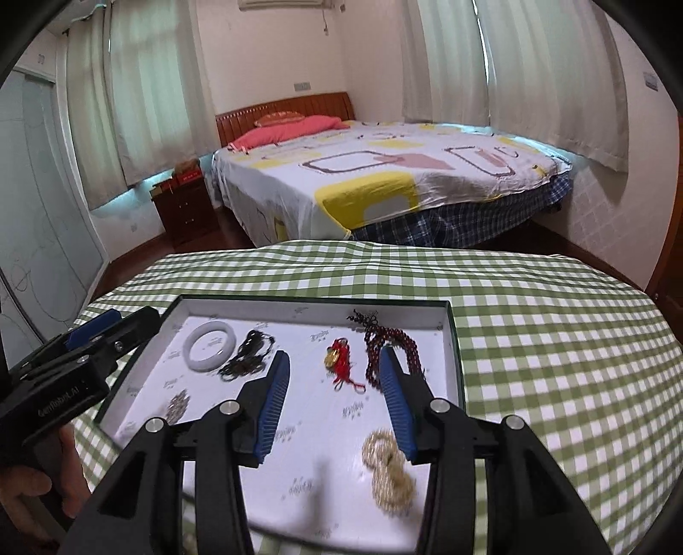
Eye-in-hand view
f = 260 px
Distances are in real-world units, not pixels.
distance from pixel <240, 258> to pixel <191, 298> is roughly 134 millimetres
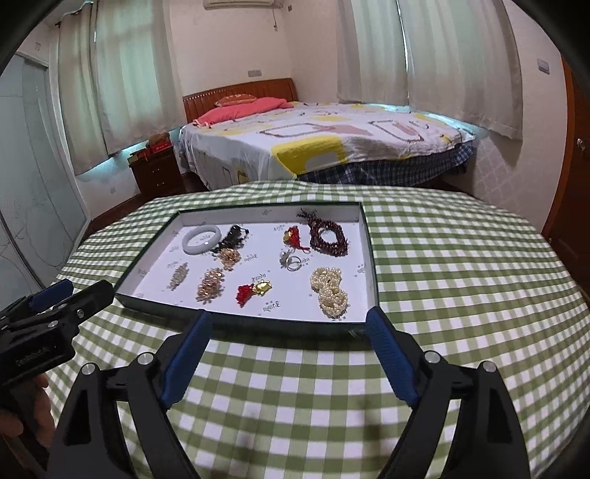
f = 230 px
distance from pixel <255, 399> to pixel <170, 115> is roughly 2502 millimetres
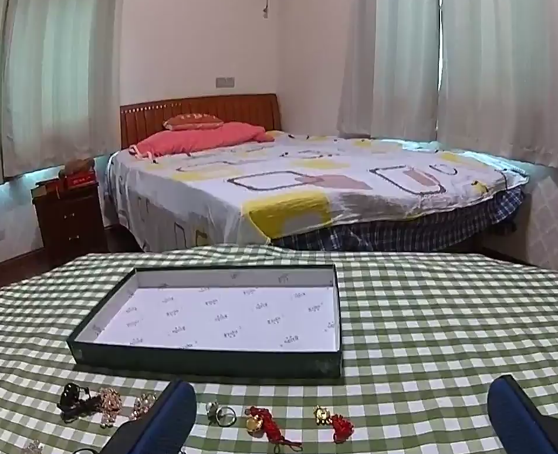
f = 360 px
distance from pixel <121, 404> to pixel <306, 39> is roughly 2895 millimetres
